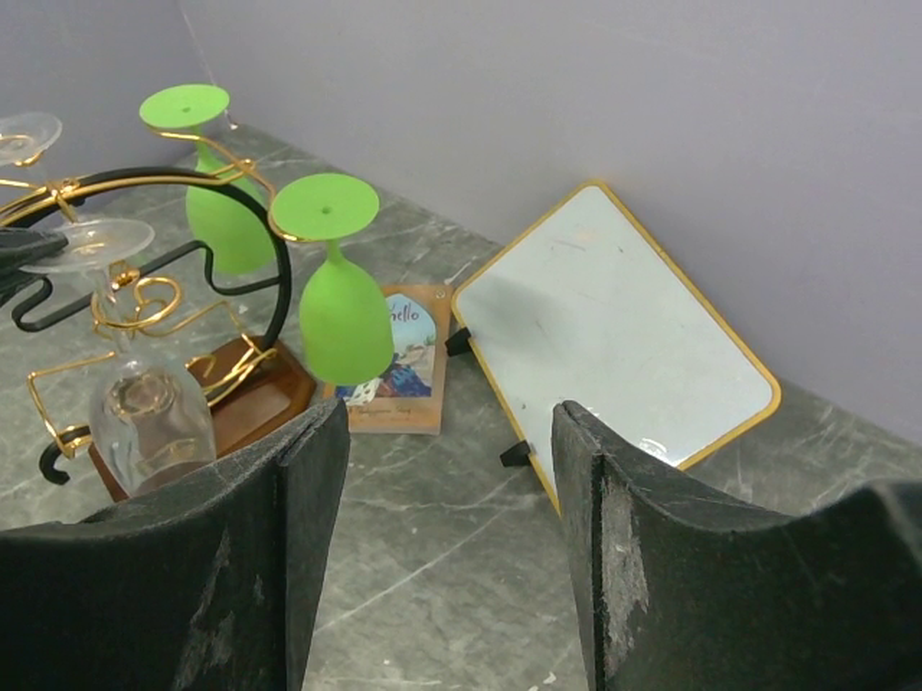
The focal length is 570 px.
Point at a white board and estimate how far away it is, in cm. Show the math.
Position in the image: (584, 315)
Edge pixels: (516, 429), (693, 286)
Apparent size = sqrt((693 - 516)^2 + (429 - 286)^2) = 228 px
True size ≈ 20.9 cm
Distance from the camera = focal length * true size / apparent size = 570 * 20.9 / 228 = 52.2 cm
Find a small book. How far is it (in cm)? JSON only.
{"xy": [401, 402], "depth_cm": 59.1}
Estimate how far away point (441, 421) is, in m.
0.586
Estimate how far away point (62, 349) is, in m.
0.654
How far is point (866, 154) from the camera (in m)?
0.422
